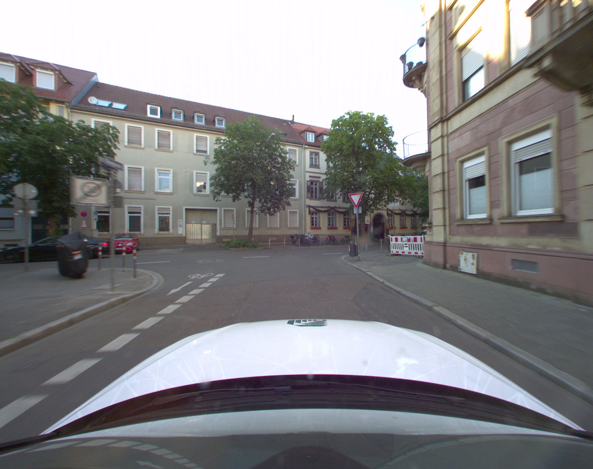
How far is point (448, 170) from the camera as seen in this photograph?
8047 mm

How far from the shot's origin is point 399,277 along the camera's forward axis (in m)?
7.66

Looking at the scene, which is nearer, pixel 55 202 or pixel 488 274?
pixel 488 274

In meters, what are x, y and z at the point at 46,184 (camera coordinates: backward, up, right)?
(-15.89, 3.16, -15.97)

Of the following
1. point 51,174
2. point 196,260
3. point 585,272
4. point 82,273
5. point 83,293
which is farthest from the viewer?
point 51,174

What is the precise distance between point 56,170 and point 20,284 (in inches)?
430

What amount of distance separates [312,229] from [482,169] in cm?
2384

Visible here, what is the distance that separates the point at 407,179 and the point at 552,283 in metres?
22.1

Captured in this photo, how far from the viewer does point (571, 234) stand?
14.9ft

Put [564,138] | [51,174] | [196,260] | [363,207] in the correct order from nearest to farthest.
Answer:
1. [564,138]
2. [196,260]
3. [51,174]
4. [363,207]

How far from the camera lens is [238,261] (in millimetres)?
11991

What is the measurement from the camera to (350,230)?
32646 mm

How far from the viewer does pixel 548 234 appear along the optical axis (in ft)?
16.2

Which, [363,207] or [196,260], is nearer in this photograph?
[196,260]

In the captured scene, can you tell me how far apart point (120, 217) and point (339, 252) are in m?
20.2

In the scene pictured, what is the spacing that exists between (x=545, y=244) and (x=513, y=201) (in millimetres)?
1371

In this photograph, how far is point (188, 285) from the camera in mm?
7082

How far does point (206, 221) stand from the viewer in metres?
26.0

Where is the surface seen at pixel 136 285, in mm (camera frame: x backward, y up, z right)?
(-7326, -1478, -4718)

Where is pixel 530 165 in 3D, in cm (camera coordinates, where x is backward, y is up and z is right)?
(-626, 182, 630)

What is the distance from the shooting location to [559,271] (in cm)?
466

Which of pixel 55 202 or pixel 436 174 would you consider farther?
pixel 55 202

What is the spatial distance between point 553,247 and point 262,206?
69.8 ft
